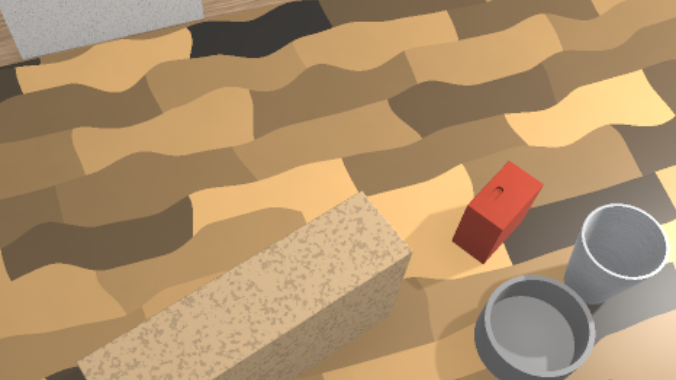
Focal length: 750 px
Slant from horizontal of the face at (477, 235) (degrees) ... 90
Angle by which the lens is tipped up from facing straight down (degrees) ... 32
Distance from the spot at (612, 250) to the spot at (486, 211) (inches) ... 5
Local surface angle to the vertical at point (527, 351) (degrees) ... 90
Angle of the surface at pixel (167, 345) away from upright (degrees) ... 90
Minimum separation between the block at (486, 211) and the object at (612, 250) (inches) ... 2
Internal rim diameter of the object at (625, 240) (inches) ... 3
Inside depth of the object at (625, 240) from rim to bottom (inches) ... 3
